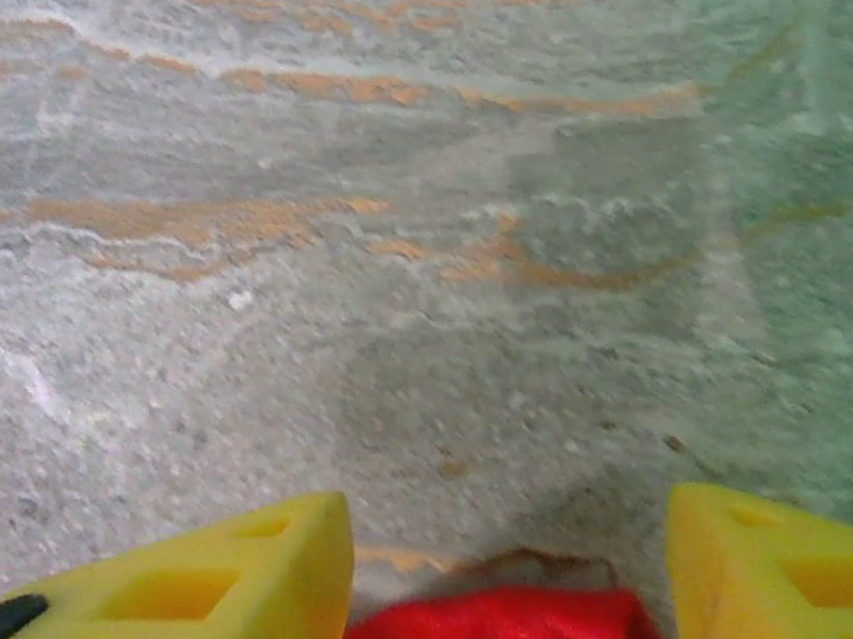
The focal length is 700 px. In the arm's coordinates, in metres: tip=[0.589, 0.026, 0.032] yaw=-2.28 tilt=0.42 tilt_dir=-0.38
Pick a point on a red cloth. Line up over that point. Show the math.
Red cloth: pixel (500, 634)
Spot straight below the gripper: (517, 492)
Gap right in the picture ≈ -0.002 m
Gap up in the picture ≈ -0.019 m
Picture right, in the arm's axes = (cos(yaw), sin(yaw)) = (cos(-2.28), sin(-2.28)) = (-0.651, -0.759)
Picture up, in the arm's axes = (-sin(yaw), cos(yaw)) = (0.759, -0.651)
Move = gap right * picture right + gap up * picture up = -0.002 * (-0.651, -0.759) + (-0.019) * (0.759, -0.651) = (-0.013, 0.014) m
Target = tip + move = (0.589, 0.026) + (-0.013, 0.014) = (0.576, 0.040) m
Distance to move = sqrt((-0.013)^2 + 0.014^2) = 0.019 m
Lined up to begin with (within 0.02 m)? 0.019 < 0.02, so yes
